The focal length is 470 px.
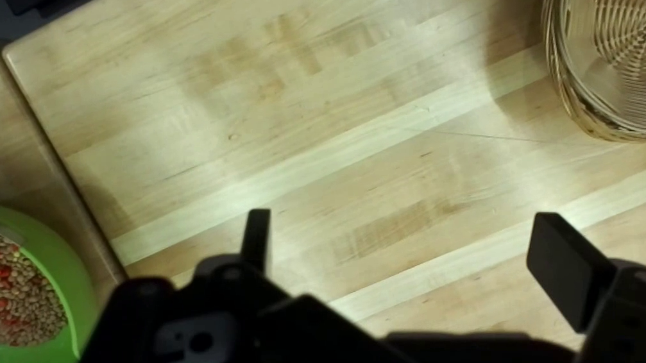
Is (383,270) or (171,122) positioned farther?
(383,270)

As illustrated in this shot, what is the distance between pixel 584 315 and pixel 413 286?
29.4 centimetres

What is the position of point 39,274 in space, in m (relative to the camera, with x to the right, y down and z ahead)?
(-0.243, 0.080, 0.401)

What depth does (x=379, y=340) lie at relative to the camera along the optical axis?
8.5 cm

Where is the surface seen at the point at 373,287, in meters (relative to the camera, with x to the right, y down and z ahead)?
(0.045, 0.094, 0.418)

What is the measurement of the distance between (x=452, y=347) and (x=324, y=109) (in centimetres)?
30.5

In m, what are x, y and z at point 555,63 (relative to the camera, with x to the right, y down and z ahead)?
(0.152, -0.078, 0.311)

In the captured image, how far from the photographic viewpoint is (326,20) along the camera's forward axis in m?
0.369

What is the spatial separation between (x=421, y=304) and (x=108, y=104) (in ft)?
1.042

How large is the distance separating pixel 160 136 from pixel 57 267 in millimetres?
125

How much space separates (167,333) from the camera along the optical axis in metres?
0.102

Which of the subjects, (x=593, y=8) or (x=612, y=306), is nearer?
(x=612, y=306)

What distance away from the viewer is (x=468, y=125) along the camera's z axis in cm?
38.9

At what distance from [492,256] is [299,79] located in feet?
0.742

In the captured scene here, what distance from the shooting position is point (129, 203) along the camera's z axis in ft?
1.308

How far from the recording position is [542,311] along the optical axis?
0.427 meters

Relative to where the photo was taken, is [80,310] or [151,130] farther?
[151,130]

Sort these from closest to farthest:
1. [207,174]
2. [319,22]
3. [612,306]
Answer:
[612,306] → [319,22] → [207,174]

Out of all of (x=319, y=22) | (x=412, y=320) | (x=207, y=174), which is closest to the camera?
(x=319, y=22)

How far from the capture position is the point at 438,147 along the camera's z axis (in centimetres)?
39.2

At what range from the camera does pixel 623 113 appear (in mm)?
323

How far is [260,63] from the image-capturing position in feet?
1.231
